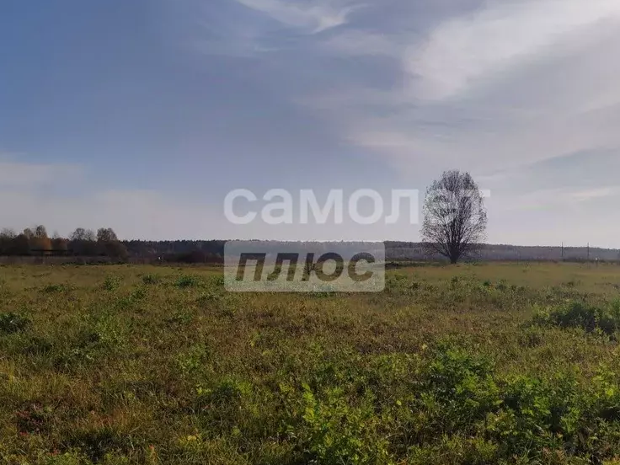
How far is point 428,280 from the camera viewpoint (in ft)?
76.5

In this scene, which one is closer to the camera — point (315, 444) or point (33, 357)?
point (315, 444)

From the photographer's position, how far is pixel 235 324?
10.3m

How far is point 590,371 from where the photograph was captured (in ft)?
20.7

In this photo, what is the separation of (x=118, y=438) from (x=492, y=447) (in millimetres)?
3627

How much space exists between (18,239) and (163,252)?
50.7ft

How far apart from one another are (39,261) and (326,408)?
139ft

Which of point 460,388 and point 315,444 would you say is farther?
point 460,388

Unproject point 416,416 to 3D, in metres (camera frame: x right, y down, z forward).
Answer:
(1.18, 2.04, 4.73)

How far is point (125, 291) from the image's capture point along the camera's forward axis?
16.0 metres

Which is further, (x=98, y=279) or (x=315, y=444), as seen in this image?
(x=98, y=279)

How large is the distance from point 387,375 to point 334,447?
104 inches

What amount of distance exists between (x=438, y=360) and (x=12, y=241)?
58.4 metres

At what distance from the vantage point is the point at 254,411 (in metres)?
4.94

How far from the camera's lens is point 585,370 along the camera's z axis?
21.1 ft

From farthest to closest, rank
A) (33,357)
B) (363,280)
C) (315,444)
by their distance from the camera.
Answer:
(363,280) → (33,357) → (315,444)

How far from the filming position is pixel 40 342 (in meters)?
8.39

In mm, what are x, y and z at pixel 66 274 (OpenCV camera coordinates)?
(-13801, 2450, 26649)

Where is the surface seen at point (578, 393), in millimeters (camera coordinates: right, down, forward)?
(3119, 1881, 4816)

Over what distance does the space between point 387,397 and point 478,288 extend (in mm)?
13978

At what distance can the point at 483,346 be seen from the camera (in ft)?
26.6

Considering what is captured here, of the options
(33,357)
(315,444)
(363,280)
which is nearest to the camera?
(315,444)

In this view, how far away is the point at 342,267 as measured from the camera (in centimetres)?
3245
